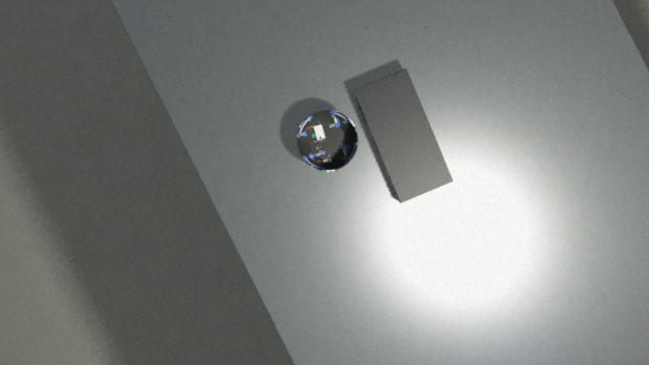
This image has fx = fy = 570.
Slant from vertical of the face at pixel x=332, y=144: 90°
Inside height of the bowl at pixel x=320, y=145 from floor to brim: 32 millimetres
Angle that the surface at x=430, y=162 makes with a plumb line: 90°
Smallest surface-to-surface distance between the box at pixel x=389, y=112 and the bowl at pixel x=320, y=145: 23 millimetres
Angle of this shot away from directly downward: 5°
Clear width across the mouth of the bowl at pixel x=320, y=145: 103 millimetres
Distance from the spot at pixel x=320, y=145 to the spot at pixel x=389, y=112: 133 millimetres
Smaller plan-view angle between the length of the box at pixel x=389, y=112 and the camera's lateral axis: 67°
